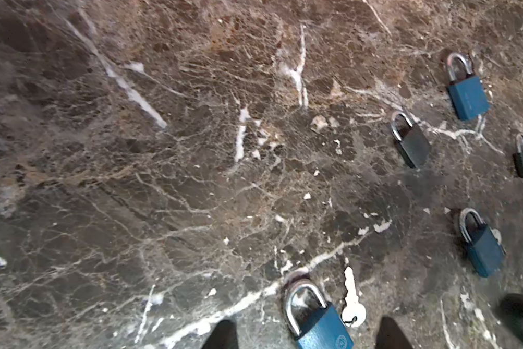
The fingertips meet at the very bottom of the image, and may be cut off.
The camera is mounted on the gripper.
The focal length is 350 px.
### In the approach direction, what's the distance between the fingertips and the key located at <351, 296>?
That'd be 13.6 cm.

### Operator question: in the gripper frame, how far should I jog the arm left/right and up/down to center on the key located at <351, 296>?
It's 4.2 cm to the right and 14.6 cm down in the gripper's frame.

